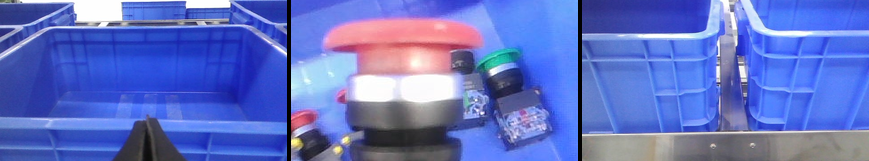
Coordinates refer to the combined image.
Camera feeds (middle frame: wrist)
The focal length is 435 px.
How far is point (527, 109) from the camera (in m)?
0.34
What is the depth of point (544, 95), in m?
0.35
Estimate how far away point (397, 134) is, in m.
0.10
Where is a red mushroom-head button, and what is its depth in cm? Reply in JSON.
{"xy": [401, 35], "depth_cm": 8.8}
